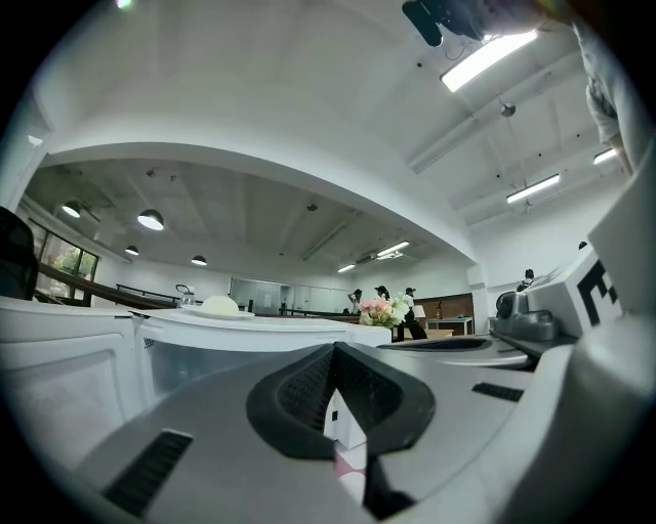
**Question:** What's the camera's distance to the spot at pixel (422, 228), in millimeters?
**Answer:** 1959

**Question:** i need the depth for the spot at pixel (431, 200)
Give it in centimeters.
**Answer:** 234.8

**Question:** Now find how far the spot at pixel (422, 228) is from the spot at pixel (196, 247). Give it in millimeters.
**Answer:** 5782

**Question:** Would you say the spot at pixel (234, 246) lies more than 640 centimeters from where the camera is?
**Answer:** nope

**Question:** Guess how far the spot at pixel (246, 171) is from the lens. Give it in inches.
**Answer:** 44.3

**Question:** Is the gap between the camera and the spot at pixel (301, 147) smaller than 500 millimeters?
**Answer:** nope

